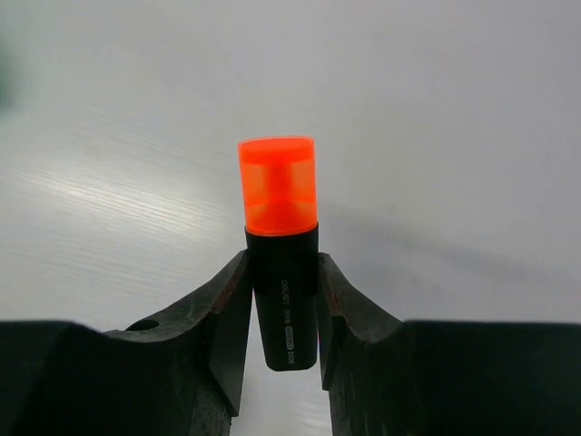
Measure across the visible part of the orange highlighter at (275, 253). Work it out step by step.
Actual span ≈ 2.5 cm
Opposite edges: (250, 255), (317, 252)
Span in the image = √((317 - 250)² + (255 - 252)²) = 67 px
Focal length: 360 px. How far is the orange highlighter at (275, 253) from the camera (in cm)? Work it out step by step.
Depth = focal length · actual span / span in the image = 360 · 2.5 / 67 = 13.4 cm
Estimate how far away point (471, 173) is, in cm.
32.1
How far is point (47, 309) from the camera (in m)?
0.28
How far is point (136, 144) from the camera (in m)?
0.29
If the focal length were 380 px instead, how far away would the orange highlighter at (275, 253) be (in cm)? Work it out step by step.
Depth = focal length · actual span / span in the image = 380 · 2.5 / 67 = 14.2 cm
